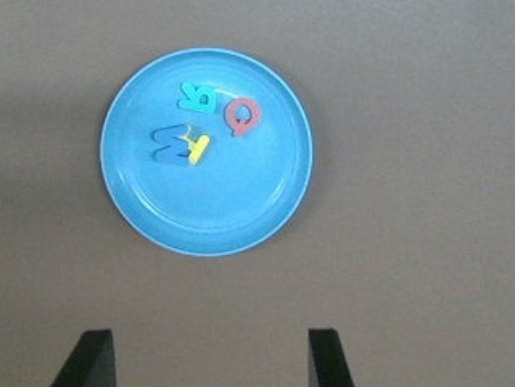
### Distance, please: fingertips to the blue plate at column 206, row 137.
0.434 m

